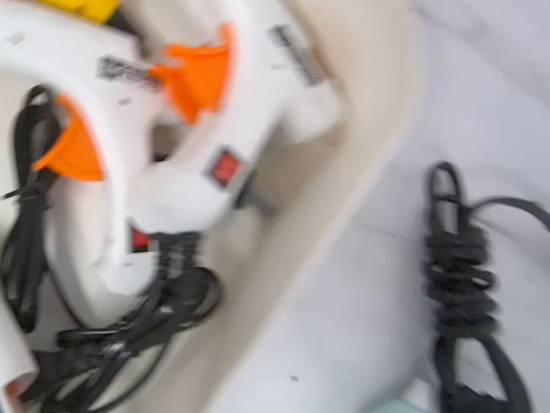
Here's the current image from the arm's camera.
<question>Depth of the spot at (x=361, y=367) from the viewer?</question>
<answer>25.4 centimeters.</answer>
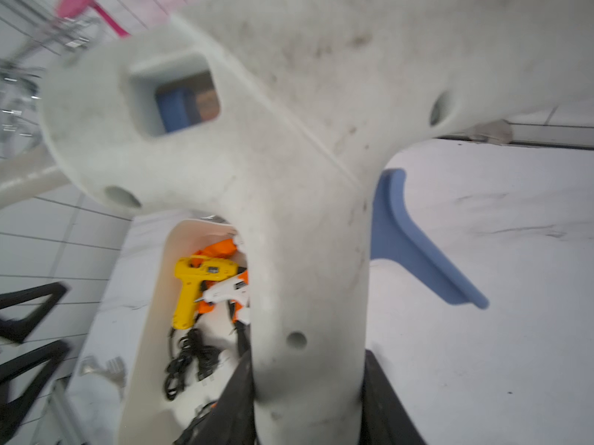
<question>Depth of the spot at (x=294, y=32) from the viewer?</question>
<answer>4.8 centimeters.</answer>
